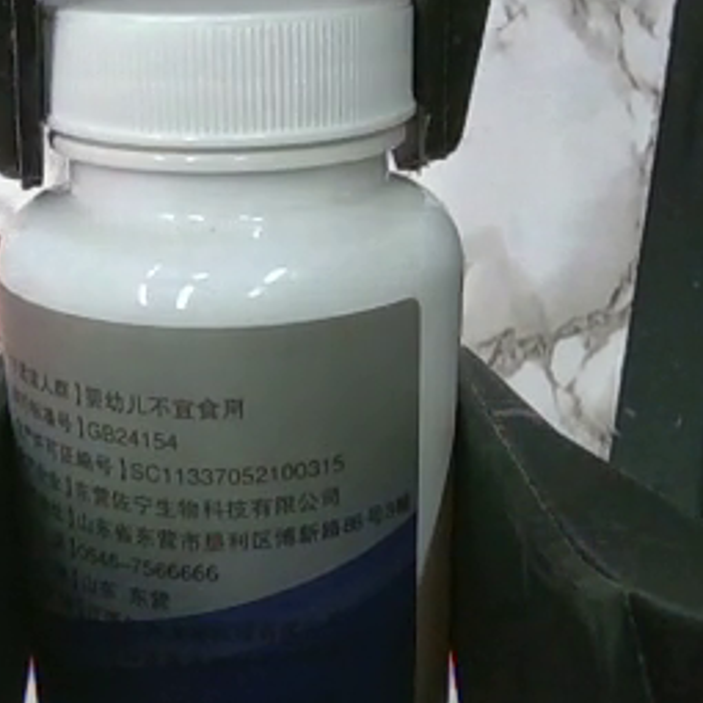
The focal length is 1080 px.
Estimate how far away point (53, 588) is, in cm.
11.1
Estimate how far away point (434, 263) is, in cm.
10.6
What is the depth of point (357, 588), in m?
0.10
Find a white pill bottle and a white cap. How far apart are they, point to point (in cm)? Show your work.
White pill bottle: pixel (227, 301), depth: about 9.5 cm
White cap: pixel (216, 62), depth: about 9.6 cm
Offset across the image: about 2.1 cm
Depth offset = 9.6 - 9.5 = 0.1 cm
Distance = sqrt(offset across the image^2 + depth offset^2) = sqrt(2.1^2 + 0.1^2) = 2.1 cm
